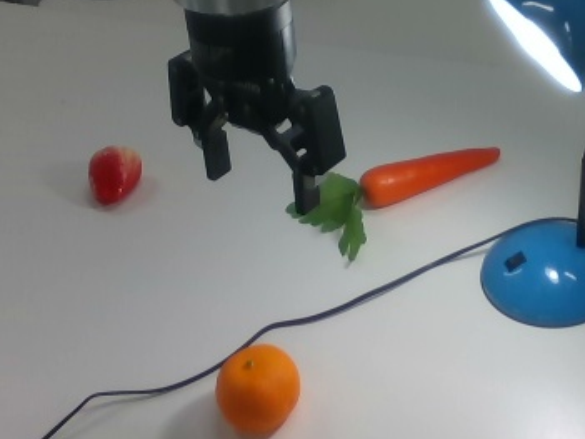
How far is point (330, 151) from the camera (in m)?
0.725
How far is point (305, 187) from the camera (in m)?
0.739
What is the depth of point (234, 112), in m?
0.743
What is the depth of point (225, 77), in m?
0.693
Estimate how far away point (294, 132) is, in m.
0.730
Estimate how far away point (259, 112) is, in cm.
71.8
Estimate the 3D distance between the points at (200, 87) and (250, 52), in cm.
11.4
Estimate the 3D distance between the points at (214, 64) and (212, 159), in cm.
12.4
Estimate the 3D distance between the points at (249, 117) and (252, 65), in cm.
4.9
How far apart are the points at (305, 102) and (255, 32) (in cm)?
5.9
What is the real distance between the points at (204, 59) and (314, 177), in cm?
11.9
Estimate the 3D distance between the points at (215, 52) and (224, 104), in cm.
5.9
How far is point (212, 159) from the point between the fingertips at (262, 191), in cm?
4.8
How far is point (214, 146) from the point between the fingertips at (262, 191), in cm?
5.2
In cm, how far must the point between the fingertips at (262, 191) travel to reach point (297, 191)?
5.3
